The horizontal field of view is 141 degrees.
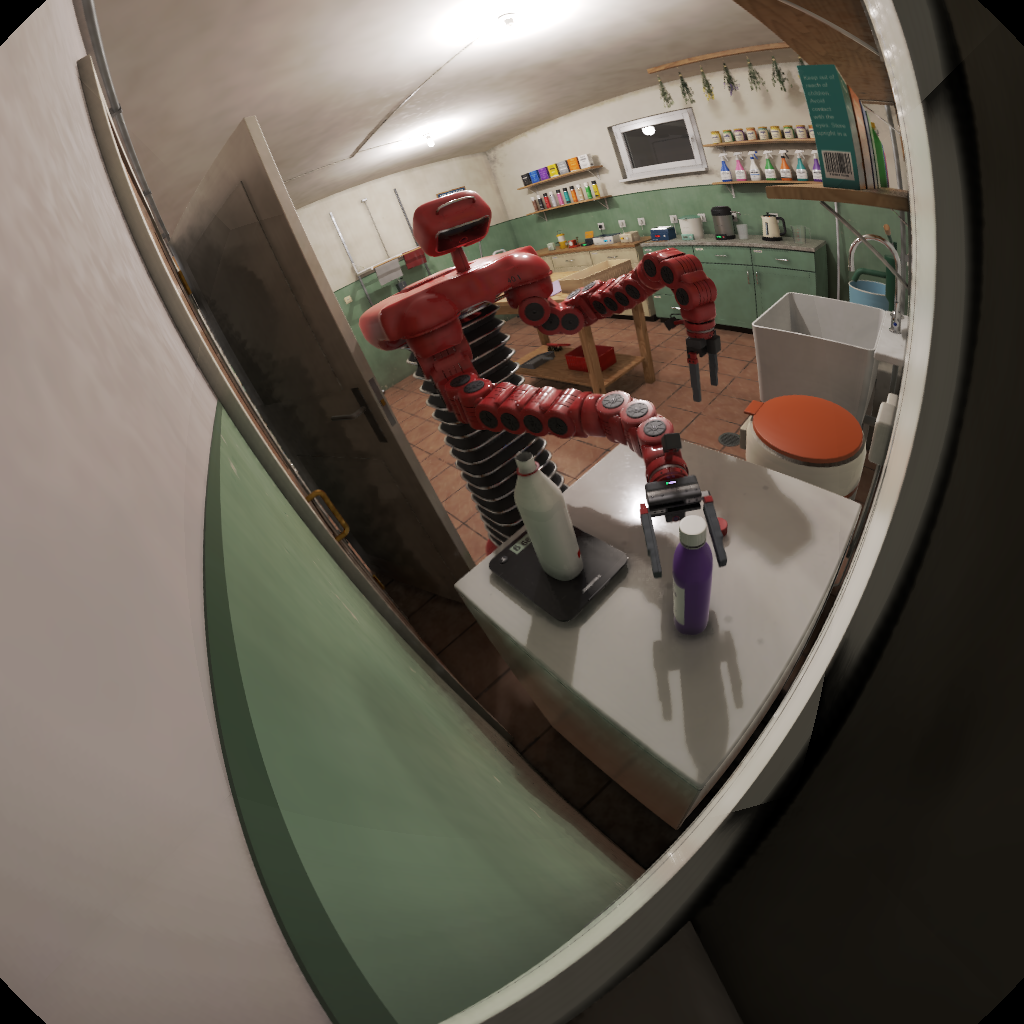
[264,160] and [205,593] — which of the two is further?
[264,160]

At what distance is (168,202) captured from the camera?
4.230 feet

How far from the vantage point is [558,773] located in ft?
3.910

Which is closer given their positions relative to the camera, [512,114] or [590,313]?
[590,313]

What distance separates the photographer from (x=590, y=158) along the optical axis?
3.202 m

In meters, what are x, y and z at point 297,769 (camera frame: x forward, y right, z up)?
(0.079, -0.052, -0.063)

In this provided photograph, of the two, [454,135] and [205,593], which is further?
[454,135]

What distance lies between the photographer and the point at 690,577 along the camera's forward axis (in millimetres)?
479

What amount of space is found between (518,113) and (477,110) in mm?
685

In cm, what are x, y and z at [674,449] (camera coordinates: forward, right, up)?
(55.4, 22.9, 8.8)

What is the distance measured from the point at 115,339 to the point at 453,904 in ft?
0.894

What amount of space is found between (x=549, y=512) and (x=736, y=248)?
3.409 meters

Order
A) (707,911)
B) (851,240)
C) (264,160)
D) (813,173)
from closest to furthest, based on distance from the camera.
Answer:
(707,911)
(264,160)
(813,173)
(851,240)

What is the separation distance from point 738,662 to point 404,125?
367.3cm

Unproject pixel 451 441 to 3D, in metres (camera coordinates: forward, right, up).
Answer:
(1.435, -0.212, 0.246)

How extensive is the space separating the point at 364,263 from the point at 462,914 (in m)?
5.120

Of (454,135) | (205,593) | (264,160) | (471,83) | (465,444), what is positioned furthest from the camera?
(454,135)

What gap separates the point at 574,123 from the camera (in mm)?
3042

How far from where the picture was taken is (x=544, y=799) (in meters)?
0.553

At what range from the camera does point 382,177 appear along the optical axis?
3571mm

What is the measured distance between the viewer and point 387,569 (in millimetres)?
2090

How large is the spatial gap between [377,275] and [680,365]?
3167 mm

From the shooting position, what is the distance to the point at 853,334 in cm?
130.3
